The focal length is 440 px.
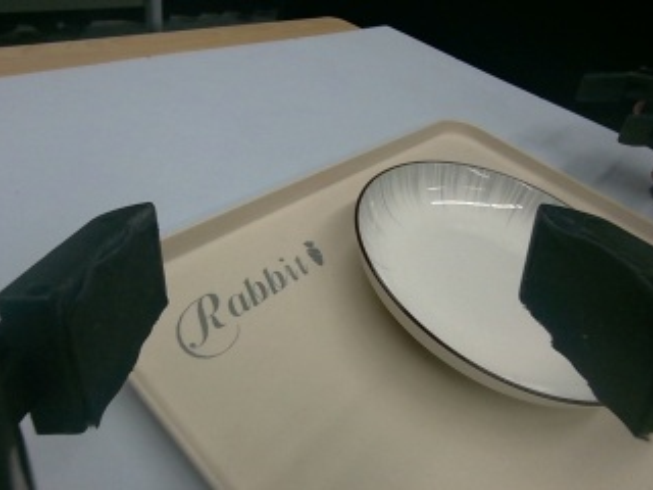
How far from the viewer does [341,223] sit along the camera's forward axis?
295 mm

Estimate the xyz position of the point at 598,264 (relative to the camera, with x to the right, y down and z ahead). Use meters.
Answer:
(0.047, 0.003, 0.078)

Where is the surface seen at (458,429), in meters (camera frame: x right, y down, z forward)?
(0.060, 0.085, 0.203)

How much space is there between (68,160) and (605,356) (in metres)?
0.305

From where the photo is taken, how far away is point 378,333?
0.771 feet

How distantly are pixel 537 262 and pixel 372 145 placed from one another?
274 mm

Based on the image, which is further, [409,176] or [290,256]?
[409,176]

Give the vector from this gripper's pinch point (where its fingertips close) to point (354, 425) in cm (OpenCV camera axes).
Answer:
(1.0, 8.3, 8.5)

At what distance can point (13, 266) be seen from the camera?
21.2 centimetres

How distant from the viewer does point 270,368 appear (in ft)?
0.669

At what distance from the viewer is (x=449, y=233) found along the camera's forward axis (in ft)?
1.037

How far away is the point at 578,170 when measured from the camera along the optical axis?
17.36 inches

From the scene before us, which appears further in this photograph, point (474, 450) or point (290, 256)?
point (290, 256)

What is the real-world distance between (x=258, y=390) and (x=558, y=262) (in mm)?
144

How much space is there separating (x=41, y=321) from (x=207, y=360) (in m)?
0.145

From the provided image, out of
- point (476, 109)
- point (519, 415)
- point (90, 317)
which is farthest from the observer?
point (476, 109)

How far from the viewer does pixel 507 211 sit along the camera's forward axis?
31.8cm

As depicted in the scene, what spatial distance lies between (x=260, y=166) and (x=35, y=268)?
0.870 ft

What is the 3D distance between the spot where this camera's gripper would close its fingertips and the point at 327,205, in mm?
199

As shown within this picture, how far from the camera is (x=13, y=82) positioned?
0.332m

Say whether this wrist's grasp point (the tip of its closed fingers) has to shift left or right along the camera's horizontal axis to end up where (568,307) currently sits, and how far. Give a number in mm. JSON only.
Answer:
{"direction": "right", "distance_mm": 45}

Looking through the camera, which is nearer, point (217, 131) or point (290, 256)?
point (290, 256)

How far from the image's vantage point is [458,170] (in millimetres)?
316

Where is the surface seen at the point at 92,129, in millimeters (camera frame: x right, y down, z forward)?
(-167, -82, 310)

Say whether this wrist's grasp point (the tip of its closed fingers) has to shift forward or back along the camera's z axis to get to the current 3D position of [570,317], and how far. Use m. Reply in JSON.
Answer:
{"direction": "back", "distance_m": 0.022}

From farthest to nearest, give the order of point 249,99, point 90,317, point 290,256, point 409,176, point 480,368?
point 249,99 > point 409,176 > point 290,256 > point 480,368 > point 90,317

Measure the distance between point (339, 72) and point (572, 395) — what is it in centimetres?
39.6
